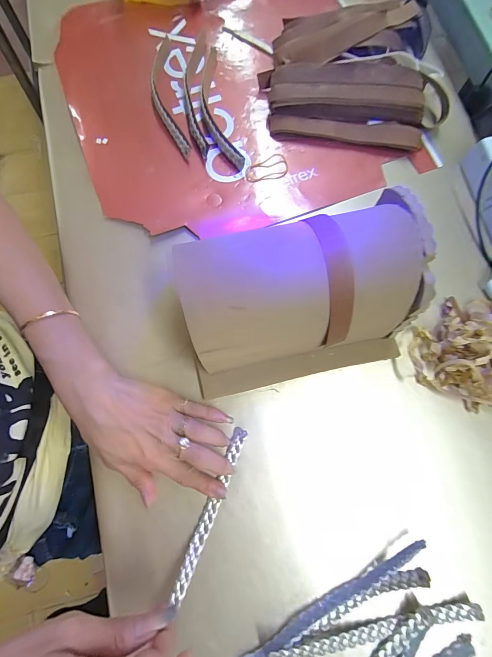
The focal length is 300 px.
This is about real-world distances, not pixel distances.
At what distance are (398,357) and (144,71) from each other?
47.8 cm

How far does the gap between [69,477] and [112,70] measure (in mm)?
520

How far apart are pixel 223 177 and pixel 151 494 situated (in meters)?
0.35

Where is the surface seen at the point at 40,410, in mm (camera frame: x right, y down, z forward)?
(-216, 86, 320)

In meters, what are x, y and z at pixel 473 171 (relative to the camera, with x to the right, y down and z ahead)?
(0.265, -0.182, 0.353)

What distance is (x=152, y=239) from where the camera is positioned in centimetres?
35.1

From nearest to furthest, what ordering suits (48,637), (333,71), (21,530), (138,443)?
(48,637)
(138,443)
(21,530)
(333,71)

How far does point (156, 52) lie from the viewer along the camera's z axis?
400 mm

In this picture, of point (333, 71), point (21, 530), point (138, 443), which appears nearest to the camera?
point (138, 443)

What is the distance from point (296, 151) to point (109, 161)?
0.23 meters

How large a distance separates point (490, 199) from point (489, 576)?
39.1cm

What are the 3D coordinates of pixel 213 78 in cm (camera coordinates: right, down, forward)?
(-4.3, -32.9, 39.9)

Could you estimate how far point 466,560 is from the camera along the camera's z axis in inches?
11.57

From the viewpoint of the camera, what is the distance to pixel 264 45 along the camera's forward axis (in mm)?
406

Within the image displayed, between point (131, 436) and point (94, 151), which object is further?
point (94, 151)

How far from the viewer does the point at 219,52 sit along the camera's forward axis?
15.98 inches

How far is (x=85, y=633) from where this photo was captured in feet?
0.64

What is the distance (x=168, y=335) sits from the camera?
1.080 feet

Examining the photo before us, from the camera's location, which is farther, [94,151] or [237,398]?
[94,151]

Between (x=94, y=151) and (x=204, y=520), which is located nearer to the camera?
(x=204, y=520)

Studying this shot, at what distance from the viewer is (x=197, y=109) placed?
0.39 metres

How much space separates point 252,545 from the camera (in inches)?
11.21

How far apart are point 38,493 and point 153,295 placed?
235mm
